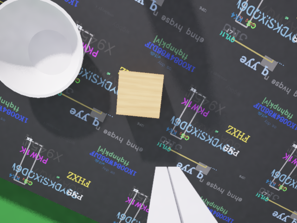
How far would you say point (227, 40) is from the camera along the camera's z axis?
0.219 m

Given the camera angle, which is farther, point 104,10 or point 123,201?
point 123,201

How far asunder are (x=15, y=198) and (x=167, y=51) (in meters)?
0.439

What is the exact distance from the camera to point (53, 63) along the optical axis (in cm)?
22.1

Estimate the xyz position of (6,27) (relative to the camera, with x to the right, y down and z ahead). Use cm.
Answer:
(-14.7, -8.6, 19.7)

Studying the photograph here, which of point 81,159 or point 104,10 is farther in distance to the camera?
point 81,159

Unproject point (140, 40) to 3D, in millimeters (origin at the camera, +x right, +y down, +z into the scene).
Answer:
(-9, -83, 220)

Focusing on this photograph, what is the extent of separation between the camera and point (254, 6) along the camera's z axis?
212mm

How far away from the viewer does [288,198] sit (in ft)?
0.836

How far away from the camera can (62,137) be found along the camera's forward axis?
24.1cm

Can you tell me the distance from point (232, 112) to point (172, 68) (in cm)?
9.3

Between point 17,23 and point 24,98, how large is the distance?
85 mm

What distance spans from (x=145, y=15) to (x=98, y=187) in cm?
22.3

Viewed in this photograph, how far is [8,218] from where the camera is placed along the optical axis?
0.361 meters

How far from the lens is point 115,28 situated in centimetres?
21.7

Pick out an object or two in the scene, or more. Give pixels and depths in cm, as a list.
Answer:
- block (139, 93): 18.7 cm
- bowl (33, 47): 21.8 cm

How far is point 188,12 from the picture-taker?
8.42 inches
